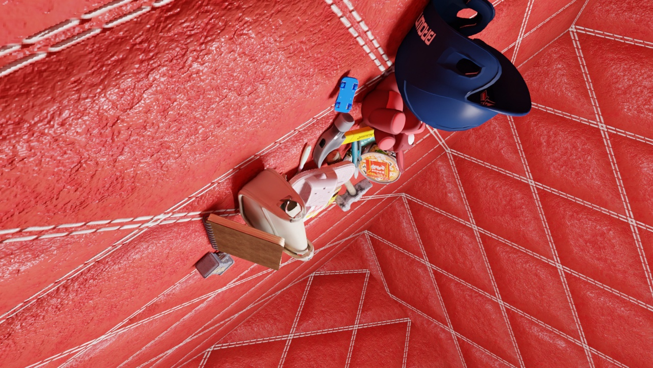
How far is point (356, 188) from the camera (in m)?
1.286
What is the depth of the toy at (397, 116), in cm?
103.4
